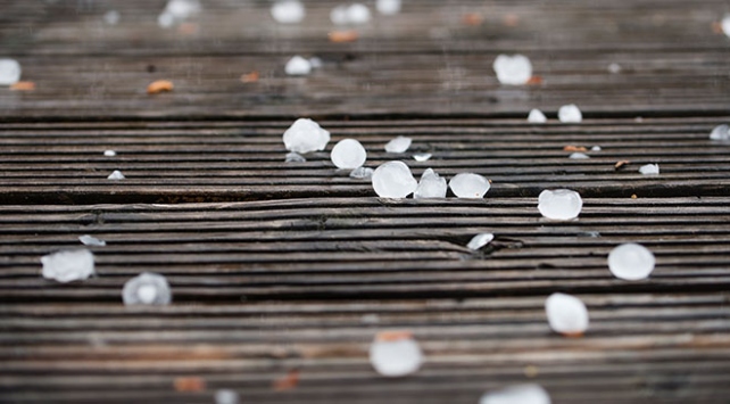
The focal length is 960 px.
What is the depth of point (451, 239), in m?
0.375
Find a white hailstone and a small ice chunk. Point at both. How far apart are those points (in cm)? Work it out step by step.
White hailstone: pixel (631, 262), depth ≈ 35.8 cm
Small ice chunk: pixel (395, 354), depth ≈ 33.6 cm
Offset across the image ≈ 9.4 cm
Depth offset = 35.8 - 33.6 = 2.2 cm
Distance = sqrt(offset across the image^2 + depth offset^2) = sqrt(9.4^2 + 2.2^2) = 9.7 cm
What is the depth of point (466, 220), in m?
0.382
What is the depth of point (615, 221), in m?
0.382
